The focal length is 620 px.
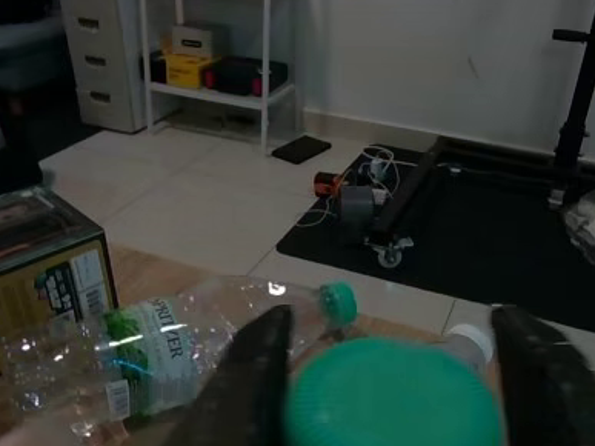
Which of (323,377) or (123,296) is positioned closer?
(323,377)

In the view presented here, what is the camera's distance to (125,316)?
33.6 centimetres

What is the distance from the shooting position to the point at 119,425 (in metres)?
0.322

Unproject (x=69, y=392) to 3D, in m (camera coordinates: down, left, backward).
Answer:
(0.086, 0.115, -0.316)

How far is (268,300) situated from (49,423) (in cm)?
13.9

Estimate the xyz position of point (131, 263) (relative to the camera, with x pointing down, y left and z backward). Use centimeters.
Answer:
(3.3, 13.3, -50.5)

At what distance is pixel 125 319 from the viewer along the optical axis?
0.334 m

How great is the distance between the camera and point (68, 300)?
40.0 centimetres

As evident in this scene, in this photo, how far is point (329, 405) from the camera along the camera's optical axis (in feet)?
0.275

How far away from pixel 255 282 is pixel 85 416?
127mm

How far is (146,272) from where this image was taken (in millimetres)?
492

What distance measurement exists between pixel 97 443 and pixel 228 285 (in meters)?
0.118

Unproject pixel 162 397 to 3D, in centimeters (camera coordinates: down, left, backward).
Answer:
(9.0, 7.0, -32.0)

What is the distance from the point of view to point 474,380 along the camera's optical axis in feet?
0.299

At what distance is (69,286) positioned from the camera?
39.7 cm

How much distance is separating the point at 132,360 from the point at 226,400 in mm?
258

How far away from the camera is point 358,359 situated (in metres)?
0.093

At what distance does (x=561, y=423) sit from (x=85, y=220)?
38.5cm

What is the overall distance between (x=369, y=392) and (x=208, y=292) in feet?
0.970
